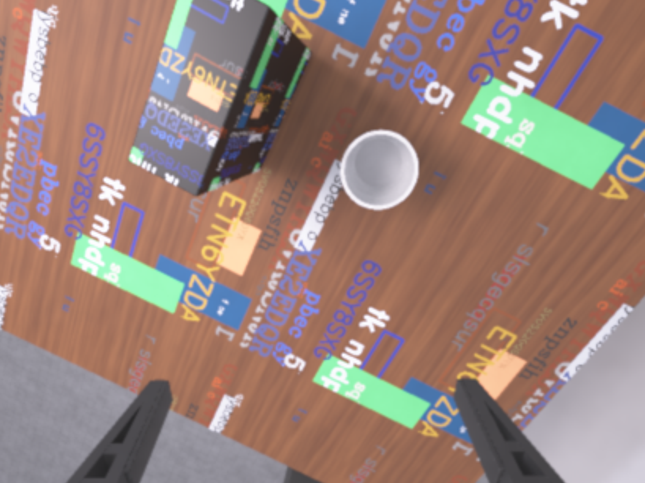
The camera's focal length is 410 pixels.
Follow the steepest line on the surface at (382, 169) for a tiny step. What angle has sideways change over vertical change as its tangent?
90°

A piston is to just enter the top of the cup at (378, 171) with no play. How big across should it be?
5 cm

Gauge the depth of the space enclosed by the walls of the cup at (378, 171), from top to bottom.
7 cm

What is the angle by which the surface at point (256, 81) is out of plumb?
0°

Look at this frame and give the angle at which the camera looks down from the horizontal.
73°

